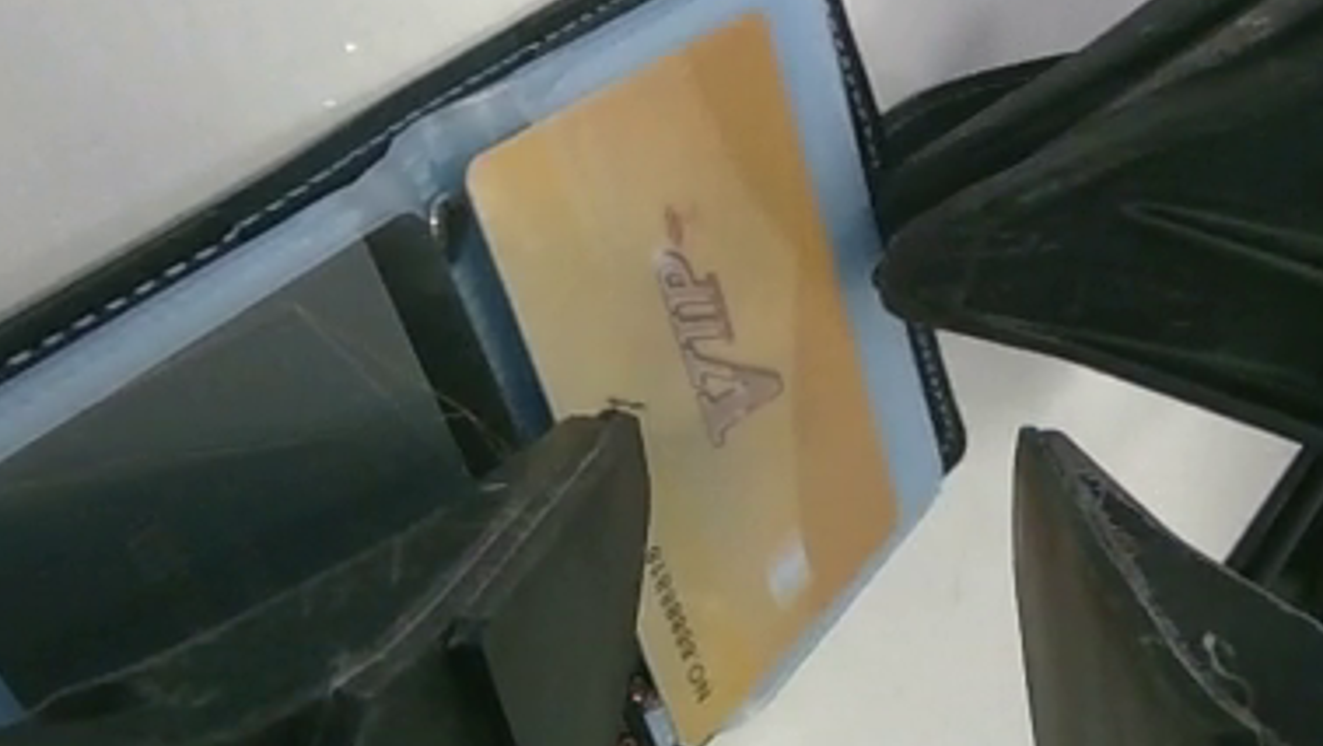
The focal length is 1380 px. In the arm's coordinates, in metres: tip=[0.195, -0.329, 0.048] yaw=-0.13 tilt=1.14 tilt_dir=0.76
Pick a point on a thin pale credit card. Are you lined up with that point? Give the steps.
Thin pale credit card: at (649, 218)
Going straight down, the gripper lands at: (615, 406)
Error right in the image: about 0.006 m
Error up in the image: about 0.023 m
Image right, in the arm's axes = (cos(yaw), sin(yaw)) = (cos(-0.13), sin(-0.13)) = (0.992, -0.130)
Image up, in the arm's axes = (-sin(yaw), cos(yaw)) = (0.130, 0.992)
Move = error right * image right + error up * image up = 0.006 * (0.992, -0.130) + 0.023 * (0.130, 0.992) = (0.009, 0.022) m
Target = tip + move = (0.195, -0.329) + (0.009, 0.022) = (0.204, -0.307) m
Distance to move = sqrt(0.009^2 + 0.022^2) = 0.024 m
Lined up (within 0.02 m)? 0.024 >= 0.02, so no
